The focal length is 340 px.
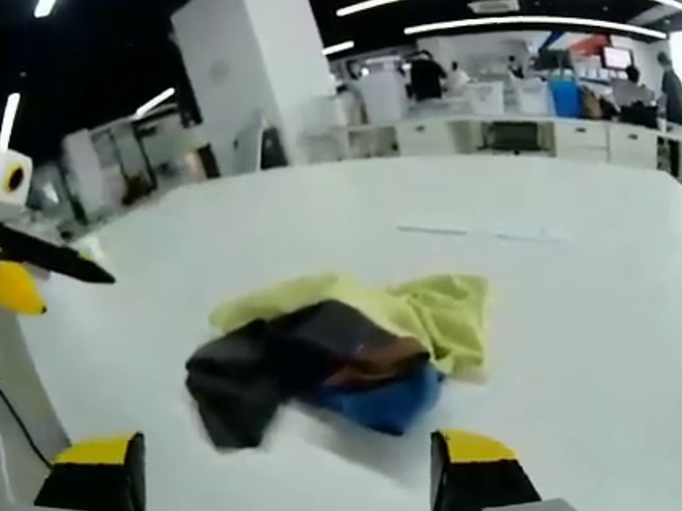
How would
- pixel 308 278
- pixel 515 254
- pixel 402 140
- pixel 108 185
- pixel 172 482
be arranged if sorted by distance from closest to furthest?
pixel 172 482 < pixel 308 278 < pixel 515 254 < pixel 402 140 < pixel 108 185

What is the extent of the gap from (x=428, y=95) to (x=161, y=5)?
3433mm

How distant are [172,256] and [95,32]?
3742 mm

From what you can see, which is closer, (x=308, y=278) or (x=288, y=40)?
(x=308, y=278)

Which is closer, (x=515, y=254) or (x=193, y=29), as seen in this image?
(x=515, y=254)

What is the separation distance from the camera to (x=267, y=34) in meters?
2.632

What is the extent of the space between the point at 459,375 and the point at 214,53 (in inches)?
139.39

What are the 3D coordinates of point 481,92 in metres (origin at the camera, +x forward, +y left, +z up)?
(2.022, -1.001, 1.121)

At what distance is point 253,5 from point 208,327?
3217mm

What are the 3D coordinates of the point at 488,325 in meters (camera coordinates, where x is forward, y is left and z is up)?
(0.332, -0.157, -0.069)

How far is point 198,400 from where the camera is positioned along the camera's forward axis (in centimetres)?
28.7

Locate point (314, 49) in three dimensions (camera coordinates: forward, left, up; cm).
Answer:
(316.2, 19.1, 220.9)

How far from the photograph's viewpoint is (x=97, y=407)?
30.3 centimetres

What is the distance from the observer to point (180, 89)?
3.223m

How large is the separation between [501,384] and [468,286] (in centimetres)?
13.2

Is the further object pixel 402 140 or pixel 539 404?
pixel 402 140

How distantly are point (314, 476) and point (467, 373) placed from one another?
0.159m

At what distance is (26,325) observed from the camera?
0.564m

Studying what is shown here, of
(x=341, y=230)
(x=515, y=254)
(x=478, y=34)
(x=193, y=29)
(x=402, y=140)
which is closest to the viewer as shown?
(x=515, y=254)

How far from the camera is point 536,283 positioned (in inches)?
14.78

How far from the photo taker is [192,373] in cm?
29.4

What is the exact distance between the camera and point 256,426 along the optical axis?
0.825 feet

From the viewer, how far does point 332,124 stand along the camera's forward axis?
274.6 cm
